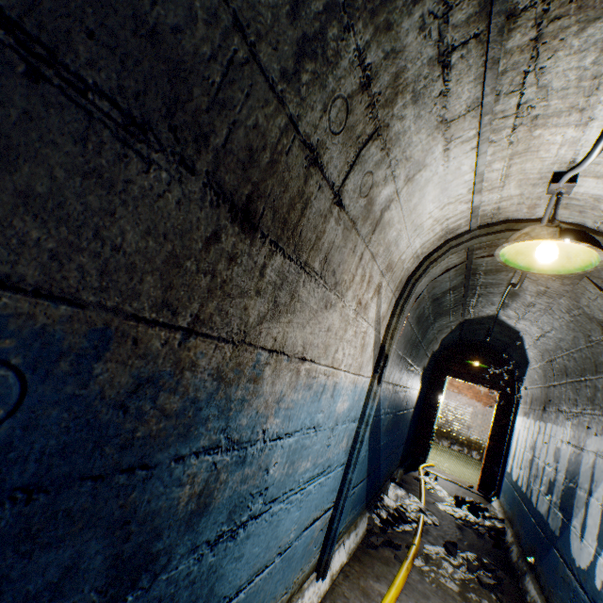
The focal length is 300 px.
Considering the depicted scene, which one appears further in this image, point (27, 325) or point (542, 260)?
point (542, 260)

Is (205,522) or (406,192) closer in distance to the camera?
(205,522)

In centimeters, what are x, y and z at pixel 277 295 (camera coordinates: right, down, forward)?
(-8, -2, 103)

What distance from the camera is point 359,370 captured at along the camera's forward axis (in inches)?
81.5

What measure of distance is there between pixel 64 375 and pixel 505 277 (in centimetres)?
381

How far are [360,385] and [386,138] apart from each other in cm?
157

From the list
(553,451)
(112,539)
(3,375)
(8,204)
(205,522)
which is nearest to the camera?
(8,204)

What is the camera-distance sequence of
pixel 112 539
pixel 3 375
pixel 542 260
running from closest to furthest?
pixel 3 375
pixel 112 539
pixel 542 260

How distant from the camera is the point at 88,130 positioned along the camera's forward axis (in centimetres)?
48

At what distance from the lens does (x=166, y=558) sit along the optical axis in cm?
84

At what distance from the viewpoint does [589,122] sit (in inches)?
56.3

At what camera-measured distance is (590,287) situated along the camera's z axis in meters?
2.51

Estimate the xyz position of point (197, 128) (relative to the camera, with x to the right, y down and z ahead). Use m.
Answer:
(-0.22, -0.37, 0.64)

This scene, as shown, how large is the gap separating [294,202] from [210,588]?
4.52ft

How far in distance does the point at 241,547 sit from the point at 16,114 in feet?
4.81

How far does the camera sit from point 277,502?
139 cm

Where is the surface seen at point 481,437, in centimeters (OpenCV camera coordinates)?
(622, 470, 1040)

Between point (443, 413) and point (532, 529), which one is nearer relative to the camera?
point (532, 529)

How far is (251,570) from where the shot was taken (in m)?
1.31

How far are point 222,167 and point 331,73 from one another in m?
0.51

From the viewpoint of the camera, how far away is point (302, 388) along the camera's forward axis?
1364 mm

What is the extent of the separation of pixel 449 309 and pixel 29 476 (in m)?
4.50

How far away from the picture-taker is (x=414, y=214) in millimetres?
1892
